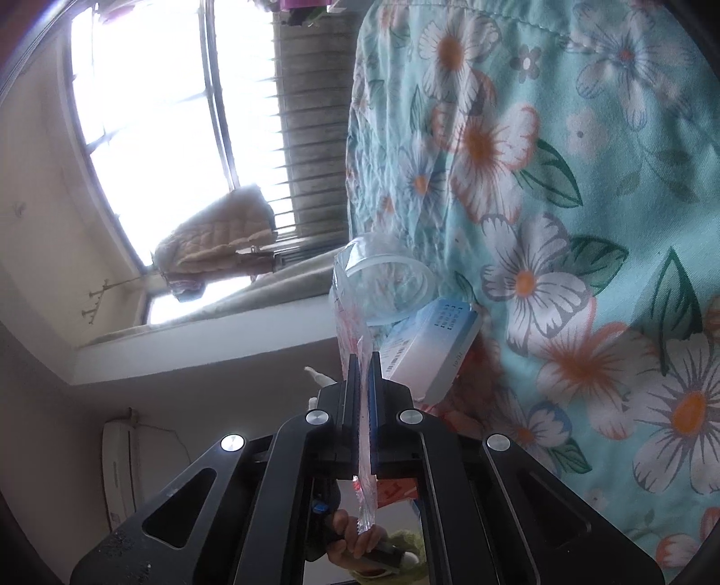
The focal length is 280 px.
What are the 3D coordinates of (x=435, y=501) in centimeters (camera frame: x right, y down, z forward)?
(1.5, 4.5, 4.8)

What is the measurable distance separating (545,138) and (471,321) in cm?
9.7

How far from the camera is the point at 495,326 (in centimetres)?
12.2

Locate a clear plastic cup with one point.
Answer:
(387,279)

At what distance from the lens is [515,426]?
0.388 ft

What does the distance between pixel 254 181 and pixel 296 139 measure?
0.50m

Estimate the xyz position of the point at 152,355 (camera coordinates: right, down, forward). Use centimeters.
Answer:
(-120.8, 33.0, 120.6)

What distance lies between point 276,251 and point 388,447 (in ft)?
6.38

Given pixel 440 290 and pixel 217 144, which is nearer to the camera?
pixel 440 290

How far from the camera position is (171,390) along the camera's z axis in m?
1.23

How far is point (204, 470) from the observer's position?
0.176 ft

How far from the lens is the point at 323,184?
2.34m

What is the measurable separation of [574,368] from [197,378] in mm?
1589

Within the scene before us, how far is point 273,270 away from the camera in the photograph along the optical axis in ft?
5.82

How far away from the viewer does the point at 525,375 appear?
4.19 inches

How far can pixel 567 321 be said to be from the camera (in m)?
0.08

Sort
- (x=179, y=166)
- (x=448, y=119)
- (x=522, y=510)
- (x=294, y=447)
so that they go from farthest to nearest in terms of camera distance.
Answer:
1. (x=179, y=166)
2. (x=448, y=119)
3. (x=294, y=447)
4. (x=522, y=510)

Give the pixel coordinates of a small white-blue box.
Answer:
(432,351)

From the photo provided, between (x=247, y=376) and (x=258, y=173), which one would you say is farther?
(x=258, y=173)

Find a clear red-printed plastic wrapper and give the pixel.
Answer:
[356, 311]

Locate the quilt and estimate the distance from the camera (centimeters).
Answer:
(585, 158), 5.2 centimeters
